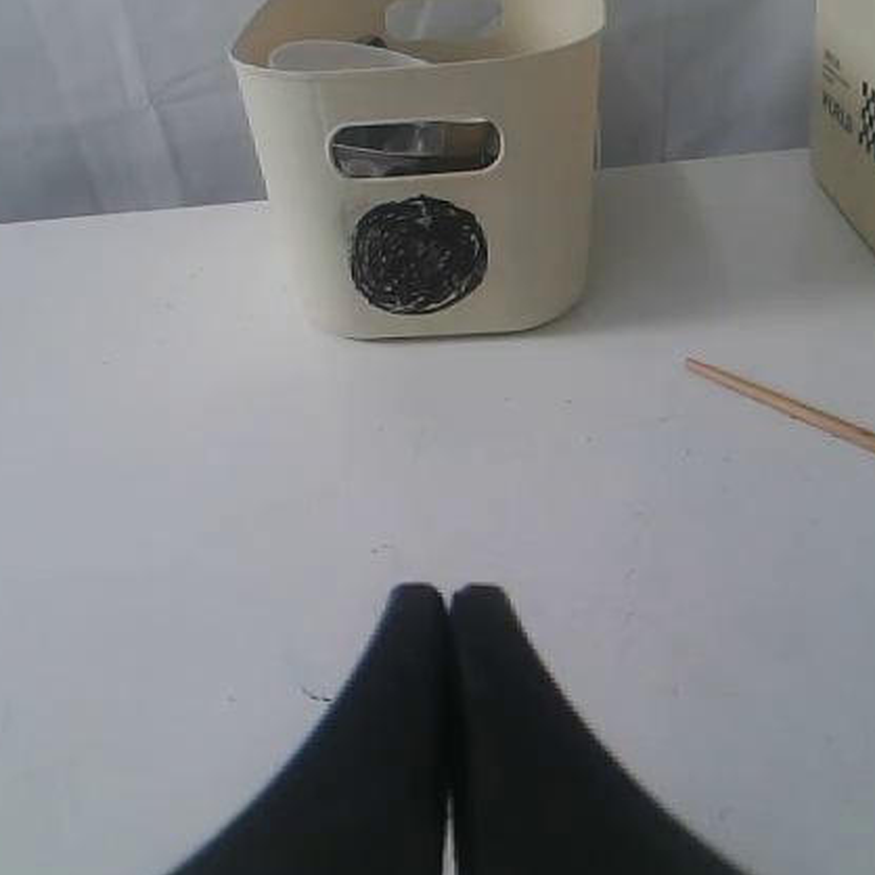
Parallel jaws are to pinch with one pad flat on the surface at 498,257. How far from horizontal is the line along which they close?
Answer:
~6 deg
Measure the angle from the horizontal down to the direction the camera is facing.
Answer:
~34 deg
